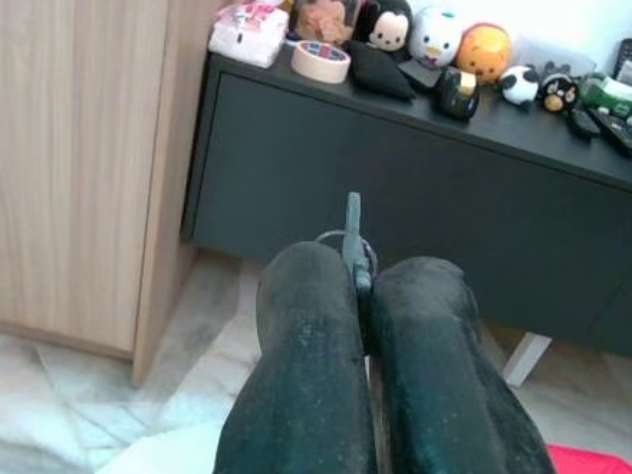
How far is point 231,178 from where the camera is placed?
963mm

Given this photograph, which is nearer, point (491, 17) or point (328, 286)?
point (328, 286)

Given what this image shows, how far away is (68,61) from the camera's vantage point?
71.4cm

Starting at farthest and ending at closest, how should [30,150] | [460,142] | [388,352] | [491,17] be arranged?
1. [491,17]
2. [460,142]
3. [30,150]
4. [388,352]

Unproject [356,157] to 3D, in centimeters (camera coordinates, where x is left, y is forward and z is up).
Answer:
(-6.5, 92.9, 12.6)

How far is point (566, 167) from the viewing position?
3.005 feet

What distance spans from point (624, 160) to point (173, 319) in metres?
0.891

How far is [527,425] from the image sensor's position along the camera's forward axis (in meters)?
0.062

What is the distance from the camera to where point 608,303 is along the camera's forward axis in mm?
1051

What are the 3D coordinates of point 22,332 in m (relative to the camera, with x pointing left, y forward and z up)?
(0.504, 0.993, -0.164)

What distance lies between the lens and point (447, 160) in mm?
923

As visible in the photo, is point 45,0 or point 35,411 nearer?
point 45,0

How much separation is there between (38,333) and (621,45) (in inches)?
49.31

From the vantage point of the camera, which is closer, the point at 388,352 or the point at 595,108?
the point at 388,352

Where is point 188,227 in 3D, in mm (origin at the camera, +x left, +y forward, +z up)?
(222, 1020, 16)

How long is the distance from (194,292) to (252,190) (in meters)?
0.390

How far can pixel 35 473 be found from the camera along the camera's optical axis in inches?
33.66

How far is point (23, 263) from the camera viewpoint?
2.924 feet

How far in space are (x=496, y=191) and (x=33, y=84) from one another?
2.260ft

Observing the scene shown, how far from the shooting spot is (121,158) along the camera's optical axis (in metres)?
0.783

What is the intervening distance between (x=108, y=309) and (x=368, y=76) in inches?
21.84

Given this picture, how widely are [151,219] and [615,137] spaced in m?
0.821

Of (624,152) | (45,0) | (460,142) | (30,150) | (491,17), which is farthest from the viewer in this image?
(491,17)
